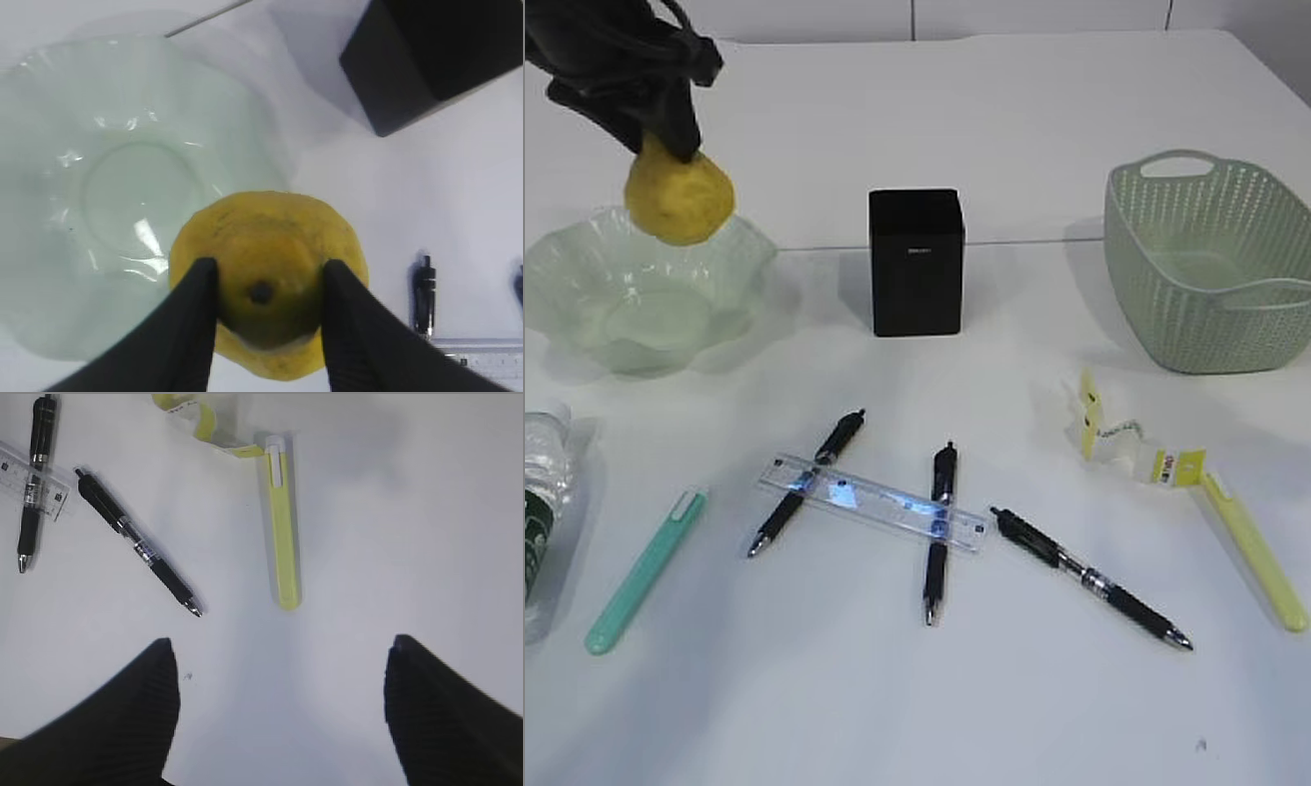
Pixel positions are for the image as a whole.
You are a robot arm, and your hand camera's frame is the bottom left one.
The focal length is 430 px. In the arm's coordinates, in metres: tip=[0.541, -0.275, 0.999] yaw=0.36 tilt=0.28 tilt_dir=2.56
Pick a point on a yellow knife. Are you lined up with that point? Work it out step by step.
Yellow knife: at (282, 531)
Spot straight below the gripper: (319, 538)
Offset right in the picture ≈ -0.028 m
Offset up in the picture ≈ 0.006 m
Picture right, in the arm's axes = (cos(yaw), sin(yaw)) = (cos(0.36), sin(0.36)) = (0.936, 0.352)
Picture up, in the arm's axes = (-sin(yaw), cos(yaw)) = (-0.352, 0.936)
Move = offset right * picture right + offset up * picture up = -0.028 * (0.936, 0.352) + 0.006 * (-0.352, 0.936) = (-0.028, -0.004) m
Target = tip + move = (0.541, -0.275) + (-0.028, -0.004) = (0.513, -0.279) m
Length of the move = sqrt((-0.028)^2 + (-0.004)^2) = 0.028 m
Lined up (within 0.02 m)? 0.028 >= 0.02, so no
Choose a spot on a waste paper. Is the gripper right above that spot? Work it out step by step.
Waste paper: at (190, 404)
Spot straight below the gripper: (319, 538)
Offset right in the picture ≈ -0.095 m
Offset up in the picture ≈ 0.096 m
Picture right, in the arm's axes = (cos(yaw), sin(yaw)) = (cos(0.36), sin(0.36)) = (0.936, 0.352)
Picture up, in the arm's axes = (-sin(yaw), cos(yaw)) = (-0.352, 0.936)
Move = offset right * picture right + offset up * picture up = -0.095 * (0.936, 0.352) + 0.096 * (-0.352, 0.936) = (-0.123, 0.056) m
Target = tip + move = (0.541, -0.275) + (-0.123, 0.056) = (0.418, -0.219) m
Length of the move = sqrt((-0.123)^2 + 0.056^2) = 0.135 m
Lined up (within 0.02 m)? 0.135 >= 0.02, so no
